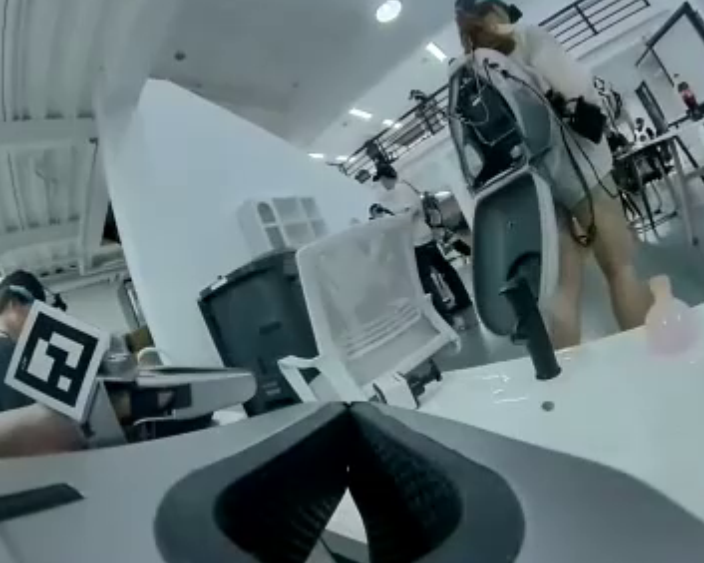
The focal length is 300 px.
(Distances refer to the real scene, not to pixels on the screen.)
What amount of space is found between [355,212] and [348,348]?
3.60 meters

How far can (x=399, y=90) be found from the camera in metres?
5.89

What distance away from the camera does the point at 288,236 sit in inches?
121.95

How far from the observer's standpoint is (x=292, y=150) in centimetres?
391.5

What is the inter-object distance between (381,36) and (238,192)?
173.67 inches

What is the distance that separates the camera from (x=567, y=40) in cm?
358.2

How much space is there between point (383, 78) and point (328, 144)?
2.02m

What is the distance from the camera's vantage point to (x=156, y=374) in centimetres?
20.6

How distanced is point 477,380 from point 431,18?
657.6 centimetres

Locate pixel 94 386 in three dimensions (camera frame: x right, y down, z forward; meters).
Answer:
(-0.177, 0.076, 0.168)

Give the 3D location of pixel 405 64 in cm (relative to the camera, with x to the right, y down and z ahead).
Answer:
(118.4, -466.0, 555.3)

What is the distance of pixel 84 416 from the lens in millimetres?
159

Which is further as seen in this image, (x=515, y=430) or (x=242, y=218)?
(x=242, y=218)

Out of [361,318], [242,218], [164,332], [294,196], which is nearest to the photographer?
[361,318]

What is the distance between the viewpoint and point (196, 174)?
2692mm

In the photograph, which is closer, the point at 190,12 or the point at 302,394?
the point at 302,394

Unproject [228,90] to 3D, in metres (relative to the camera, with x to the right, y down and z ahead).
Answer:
(-2.363, -3.590, 4.853)

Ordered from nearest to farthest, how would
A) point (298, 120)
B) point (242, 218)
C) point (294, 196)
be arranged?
point (242, 218) < point (294, 196) < point (298, 120)

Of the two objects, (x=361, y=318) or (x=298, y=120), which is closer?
(x=361, y=318)

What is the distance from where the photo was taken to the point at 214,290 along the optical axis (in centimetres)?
144.5

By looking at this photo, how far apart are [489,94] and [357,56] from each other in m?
5.76

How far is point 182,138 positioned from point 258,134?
3.600 feet

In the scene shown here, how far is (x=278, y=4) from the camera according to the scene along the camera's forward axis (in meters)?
3.50
